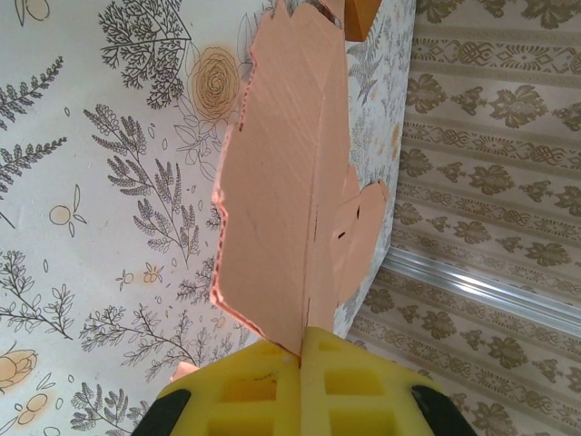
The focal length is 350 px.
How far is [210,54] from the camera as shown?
184 mm

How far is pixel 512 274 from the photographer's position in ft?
2.40

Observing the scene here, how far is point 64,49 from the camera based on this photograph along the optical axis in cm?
12.5

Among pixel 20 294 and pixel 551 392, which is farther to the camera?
pixel 551 392

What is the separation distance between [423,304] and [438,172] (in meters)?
0.31

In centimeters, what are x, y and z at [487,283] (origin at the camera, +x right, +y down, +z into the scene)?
(42.7, 14.3, 77.2)

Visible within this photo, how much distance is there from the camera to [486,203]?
647mm

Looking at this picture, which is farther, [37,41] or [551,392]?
[551,392]

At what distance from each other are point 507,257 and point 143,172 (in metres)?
0.74

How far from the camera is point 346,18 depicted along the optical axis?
0.946 feet

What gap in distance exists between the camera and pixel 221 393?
66mm

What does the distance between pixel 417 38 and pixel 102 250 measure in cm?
51.9

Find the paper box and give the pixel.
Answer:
(290, 173)

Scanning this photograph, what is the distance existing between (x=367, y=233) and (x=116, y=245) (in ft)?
1.41

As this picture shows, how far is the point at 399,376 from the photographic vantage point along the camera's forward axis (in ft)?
0.22

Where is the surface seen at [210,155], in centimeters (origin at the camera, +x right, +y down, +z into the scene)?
(-4.9, -3.7, 20.8)

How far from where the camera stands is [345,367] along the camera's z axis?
71 mm

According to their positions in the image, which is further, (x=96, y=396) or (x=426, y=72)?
(x=426, y=72)
